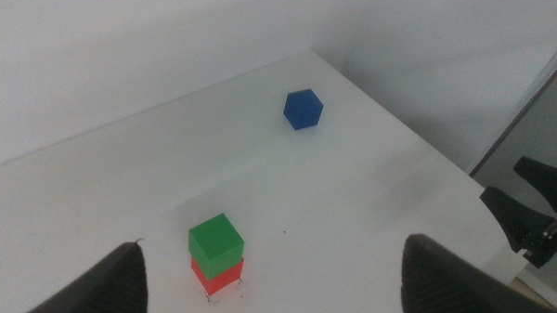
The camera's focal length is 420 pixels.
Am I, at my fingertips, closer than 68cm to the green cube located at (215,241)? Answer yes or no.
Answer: Yes
